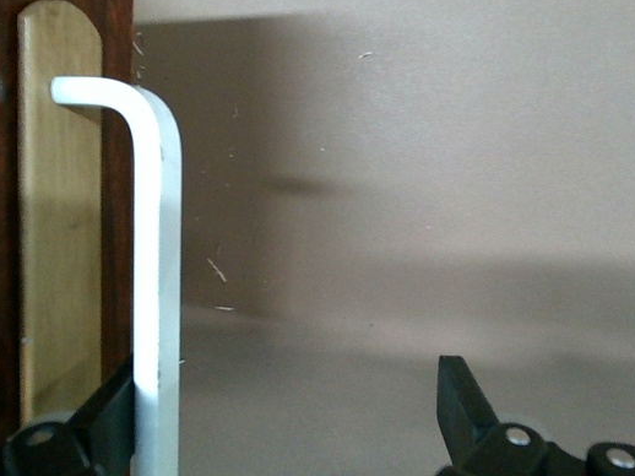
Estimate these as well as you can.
Query: Side offset from my fingertips to the white handle at (155, 266)? (in centimetres) Return JSON. Use signs: + is right.
Result: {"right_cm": -3.4}
